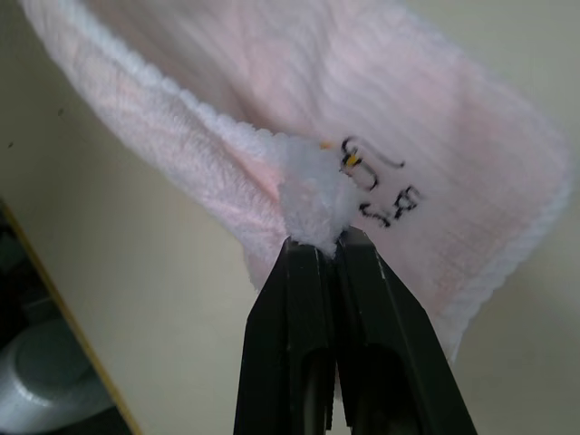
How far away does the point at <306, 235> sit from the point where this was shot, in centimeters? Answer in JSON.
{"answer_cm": 7.9}

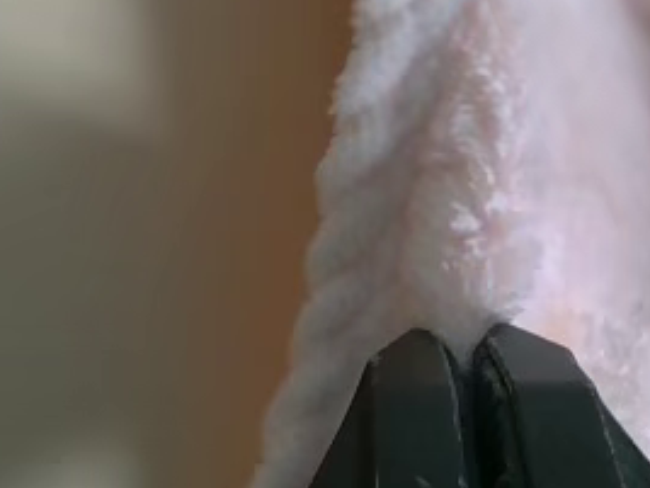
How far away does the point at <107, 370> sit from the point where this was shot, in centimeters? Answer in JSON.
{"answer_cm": 9.8}

